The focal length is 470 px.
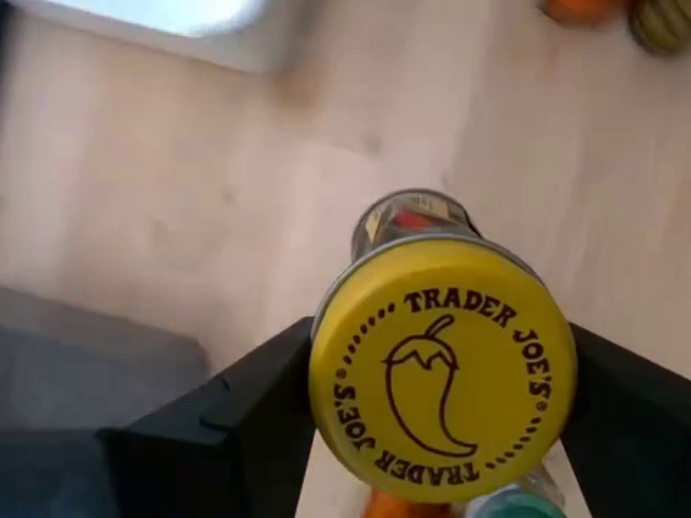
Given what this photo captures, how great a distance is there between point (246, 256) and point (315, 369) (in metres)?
0.238

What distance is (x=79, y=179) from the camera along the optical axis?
0.322 meters

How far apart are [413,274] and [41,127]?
13.33 inches

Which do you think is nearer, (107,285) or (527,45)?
(527,45)

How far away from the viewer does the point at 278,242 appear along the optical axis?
0.307 metres

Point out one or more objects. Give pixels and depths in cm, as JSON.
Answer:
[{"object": "yellow lid", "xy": [441, 366], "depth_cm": 7.7}]

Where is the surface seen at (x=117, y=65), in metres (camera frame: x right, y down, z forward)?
(-0.148, -0.126, 0.318)

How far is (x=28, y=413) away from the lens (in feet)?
1.082

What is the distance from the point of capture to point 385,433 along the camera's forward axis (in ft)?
0.262

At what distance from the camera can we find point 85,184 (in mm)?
322

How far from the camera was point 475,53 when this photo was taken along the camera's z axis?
0.950ft

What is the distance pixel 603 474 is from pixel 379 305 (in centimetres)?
4.8

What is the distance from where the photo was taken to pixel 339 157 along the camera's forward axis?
30.1 centimetres

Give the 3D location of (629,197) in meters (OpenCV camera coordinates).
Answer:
(0.180, -0.039, 0.280)

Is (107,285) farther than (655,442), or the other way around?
(107,285)

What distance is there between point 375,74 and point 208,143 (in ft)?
0.382

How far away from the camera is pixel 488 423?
0.078 meters
